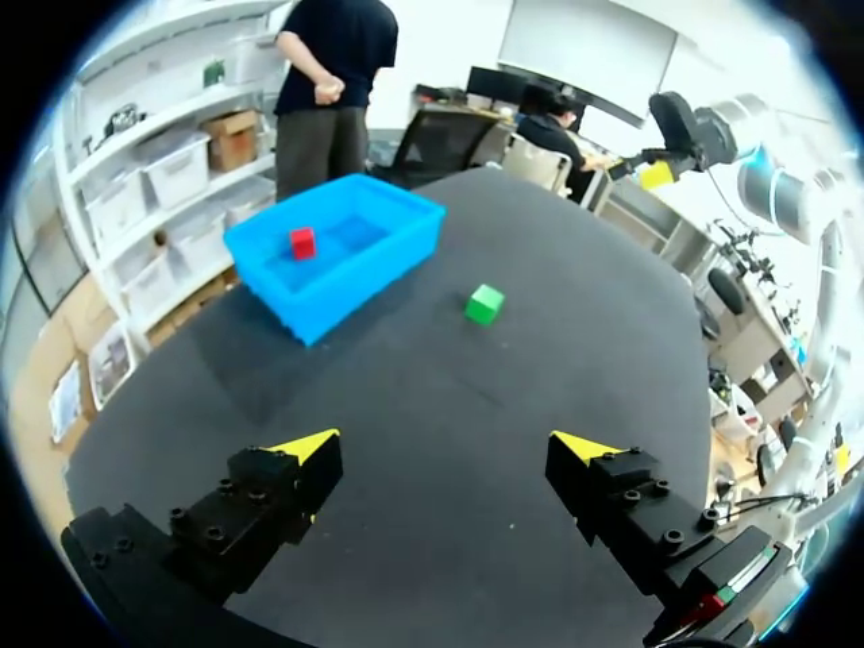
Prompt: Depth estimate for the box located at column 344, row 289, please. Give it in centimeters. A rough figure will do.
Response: I'd say 26cm.

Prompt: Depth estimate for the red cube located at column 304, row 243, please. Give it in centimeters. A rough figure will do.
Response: I'd say 31cm.

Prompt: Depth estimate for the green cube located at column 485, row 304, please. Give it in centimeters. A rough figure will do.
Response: I'd say 30cm.

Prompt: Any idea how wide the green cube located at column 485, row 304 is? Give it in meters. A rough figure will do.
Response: That'd be about 0.04m.

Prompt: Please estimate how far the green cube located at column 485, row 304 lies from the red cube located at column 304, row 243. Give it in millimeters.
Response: Straight line: 233mm.

